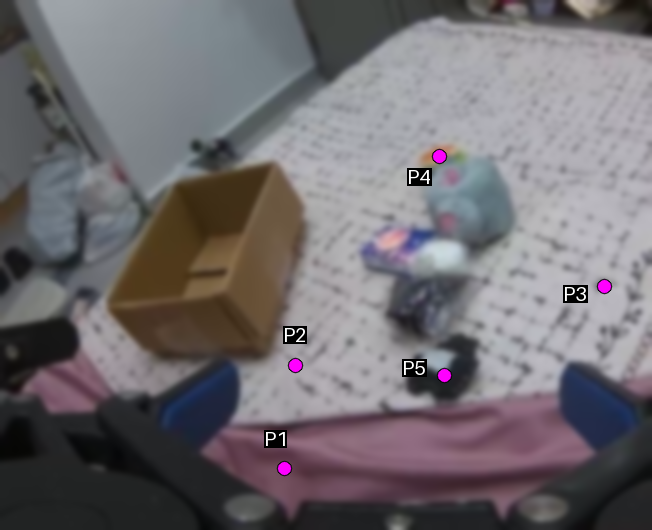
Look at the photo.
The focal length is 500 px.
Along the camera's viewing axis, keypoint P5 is 35.3 centimetres out.
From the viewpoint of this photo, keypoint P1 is 37.3 centimetres away.
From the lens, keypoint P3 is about 36.8 centimetres away.
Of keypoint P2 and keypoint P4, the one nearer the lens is keypoint P2.
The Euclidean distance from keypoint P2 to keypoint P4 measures 27.0 centimetres.
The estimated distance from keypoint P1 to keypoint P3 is 30.0 centimetres.
